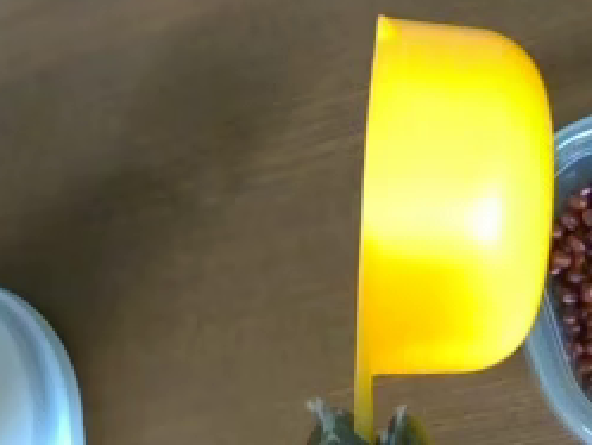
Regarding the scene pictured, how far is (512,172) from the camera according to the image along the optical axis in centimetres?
9.7

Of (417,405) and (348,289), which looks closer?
(417,405)

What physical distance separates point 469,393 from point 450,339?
0.726 ft

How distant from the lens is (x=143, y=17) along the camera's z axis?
1.372 ft

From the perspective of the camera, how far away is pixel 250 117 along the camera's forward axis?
0.380 m

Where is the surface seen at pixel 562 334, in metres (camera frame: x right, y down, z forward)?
(0.093, 0.039, 0.263)

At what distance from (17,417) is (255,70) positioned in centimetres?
18.8

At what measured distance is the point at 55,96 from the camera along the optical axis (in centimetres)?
42.3

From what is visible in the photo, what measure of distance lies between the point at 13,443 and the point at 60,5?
0.776 feet

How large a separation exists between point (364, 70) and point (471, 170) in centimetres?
27.7

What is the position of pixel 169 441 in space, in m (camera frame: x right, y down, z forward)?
(-0.053, 0.094, 0.350)

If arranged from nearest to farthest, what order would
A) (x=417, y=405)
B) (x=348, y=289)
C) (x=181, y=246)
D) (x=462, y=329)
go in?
(x=462, y=329), (x=417, y=405), (x=348, y=289), (x=181, y=246)

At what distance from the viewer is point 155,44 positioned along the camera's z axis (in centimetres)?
41.1

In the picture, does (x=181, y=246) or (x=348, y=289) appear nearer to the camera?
(x=348, y=289)

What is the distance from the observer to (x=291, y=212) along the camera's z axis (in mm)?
359

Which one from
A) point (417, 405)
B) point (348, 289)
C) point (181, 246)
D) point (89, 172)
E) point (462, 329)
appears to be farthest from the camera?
point (89, 172)

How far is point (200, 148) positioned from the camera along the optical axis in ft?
1.261

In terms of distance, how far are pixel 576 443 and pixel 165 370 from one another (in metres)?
0.179

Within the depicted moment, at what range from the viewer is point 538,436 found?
0.299 metres

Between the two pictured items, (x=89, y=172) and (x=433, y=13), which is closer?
(x=433, y=13)

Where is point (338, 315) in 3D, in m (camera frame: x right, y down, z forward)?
(0.020, 0.040, 0.339)

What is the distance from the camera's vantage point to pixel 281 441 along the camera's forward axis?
1.091 feet

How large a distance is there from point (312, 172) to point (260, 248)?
42 mm
